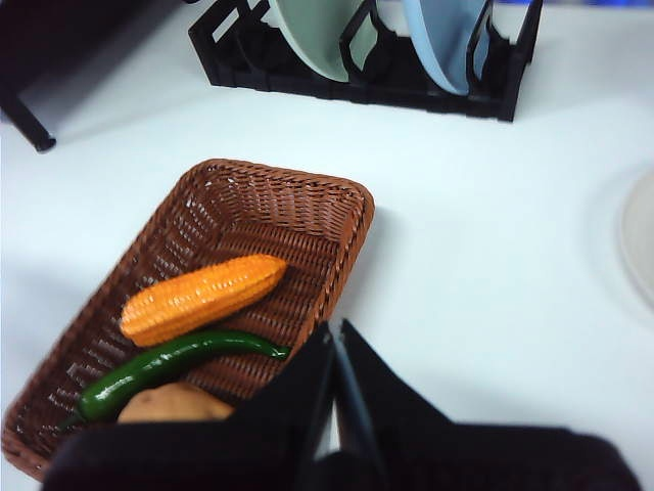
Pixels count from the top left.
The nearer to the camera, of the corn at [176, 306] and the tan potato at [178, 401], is the tan potato.
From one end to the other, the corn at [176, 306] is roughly five inches.
